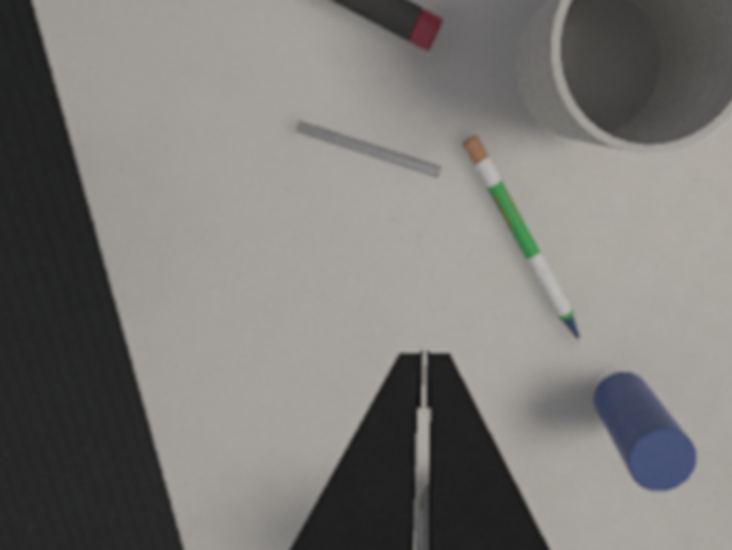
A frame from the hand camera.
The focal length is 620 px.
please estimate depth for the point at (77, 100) 33.3 centimeters
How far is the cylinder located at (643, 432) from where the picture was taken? 27.6 centimeters
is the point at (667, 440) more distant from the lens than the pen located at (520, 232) no
